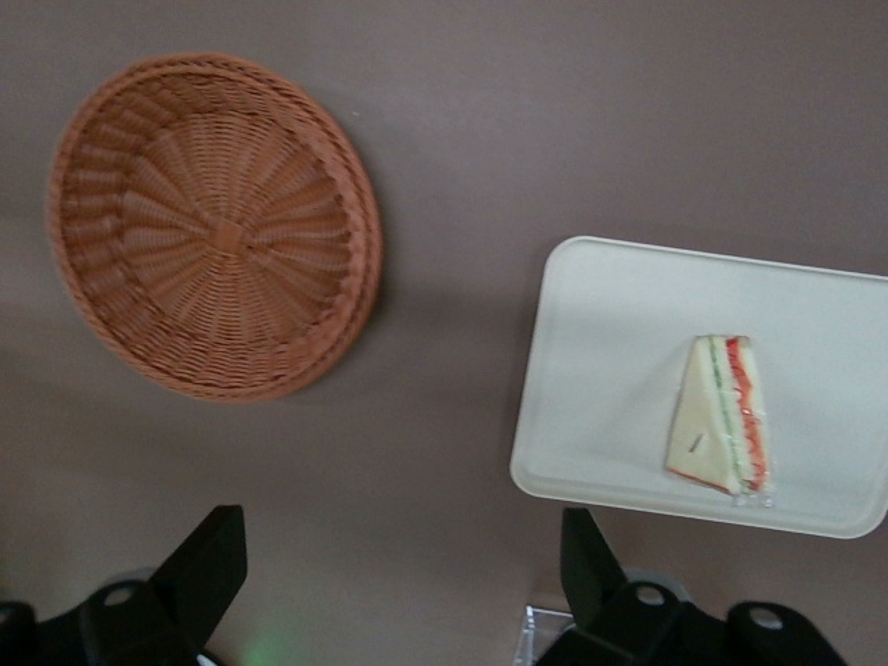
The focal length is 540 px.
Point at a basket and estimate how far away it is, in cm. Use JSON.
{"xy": [214, 218], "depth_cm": 48.9}
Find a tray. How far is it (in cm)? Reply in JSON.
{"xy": [625, 305], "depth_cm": 50.0}
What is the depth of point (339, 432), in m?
0.556
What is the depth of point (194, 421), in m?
0.563
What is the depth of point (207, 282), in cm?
50.7
